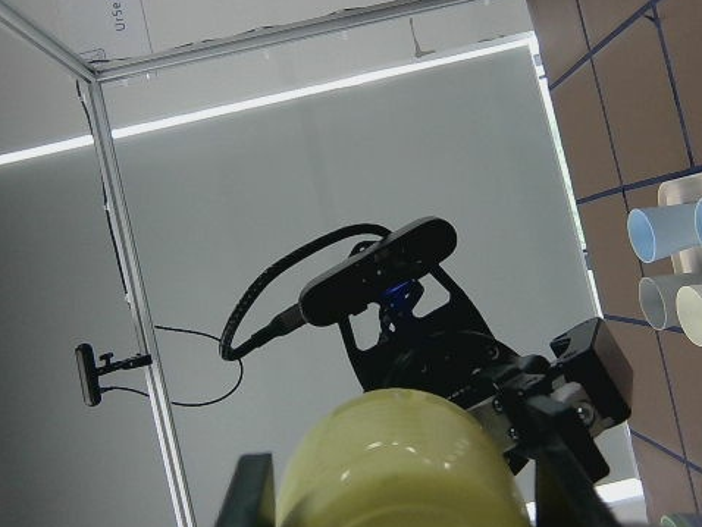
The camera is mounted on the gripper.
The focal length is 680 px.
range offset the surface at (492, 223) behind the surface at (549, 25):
1.20 metres
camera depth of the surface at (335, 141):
2.50 metres
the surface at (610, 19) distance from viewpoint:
1.05 metres
